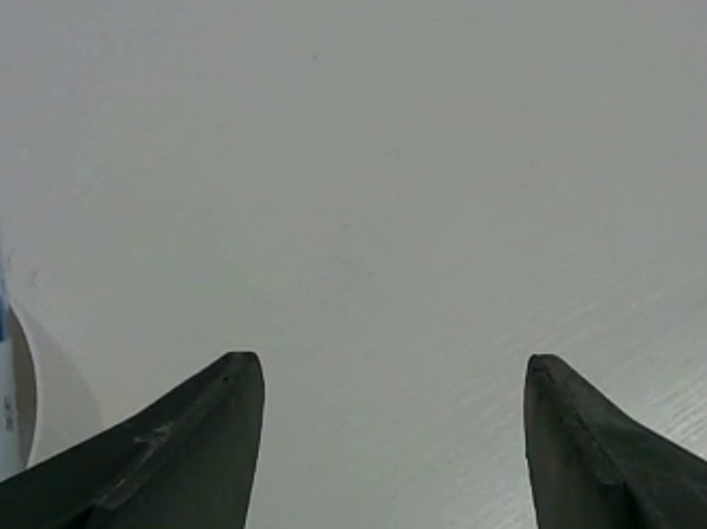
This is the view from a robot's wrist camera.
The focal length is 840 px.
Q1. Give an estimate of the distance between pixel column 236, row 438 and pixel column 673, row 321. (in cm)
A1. 27.4 centimeters

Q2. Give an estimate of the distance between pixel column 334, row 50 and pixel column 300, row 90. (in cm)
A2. 3.2 centimeters

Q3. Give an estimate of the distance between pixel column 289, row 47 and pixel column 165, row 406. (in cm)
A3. 35.7 centimeters

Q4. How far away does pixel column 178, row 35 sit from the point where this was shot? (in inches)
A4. 18.0 inches

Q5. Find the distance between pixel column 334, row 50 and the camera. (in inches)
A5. 17.5 inches

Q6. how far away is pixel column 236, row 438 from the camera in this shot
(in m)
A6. 0.132 meters

